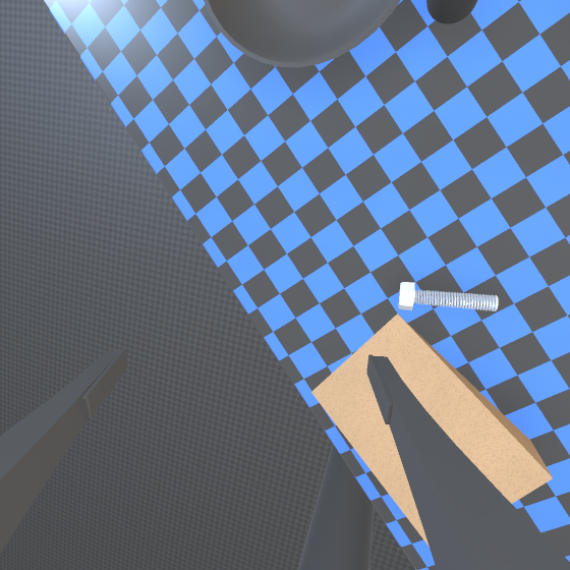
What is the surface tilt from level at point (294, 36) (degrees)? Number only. 32
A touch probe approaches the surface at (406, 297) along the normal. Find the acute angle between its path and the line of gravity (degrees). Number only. 2
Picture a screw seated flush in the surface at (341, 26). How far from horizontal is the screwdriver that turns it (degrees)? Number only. 57
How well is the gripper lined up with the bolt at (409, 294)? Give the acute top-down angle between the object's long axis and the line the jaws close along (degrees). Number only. 0
